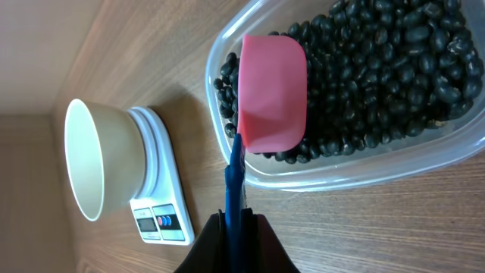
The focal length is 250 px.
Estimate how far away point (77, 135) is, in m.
0.386
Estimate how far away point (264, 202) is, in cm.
25.4
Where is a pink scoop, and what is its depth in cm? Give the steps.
Location: (270, 90)
Endpoints: (271, 153), (273, 36)
Size in the image = sqrt((273 - 271)^2 + (153 - 36)^2) = 117 px
Physical size: about 6.5 cm
Depth = focal length * physical size / size in the image = 250 * 6.5 / 117 = 13.9 cm
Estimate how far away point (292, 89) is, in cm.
12.9
